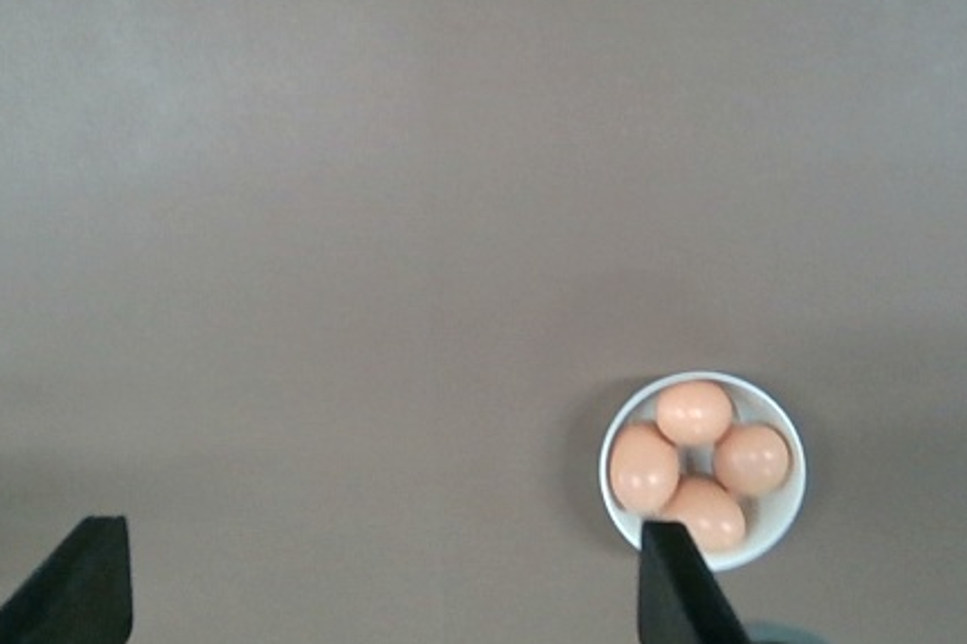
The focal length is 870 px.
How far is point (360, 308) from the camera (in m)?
0.565
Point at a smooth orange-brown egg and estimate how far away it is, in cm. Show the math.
Pixel: (701, 506)
Endpoints: (678, 490), (740, 542)
Apparent size = √((740 − 678)² + (542 − 490)²) = 81 px
Actual size ≈ 4.4 cm
Depth = focal length × actual size / apparent size = 870 × 4.4 / 81 = 47.3 cm
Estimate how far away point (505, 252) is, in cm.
55.5
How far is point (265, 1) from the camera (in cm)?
55.7
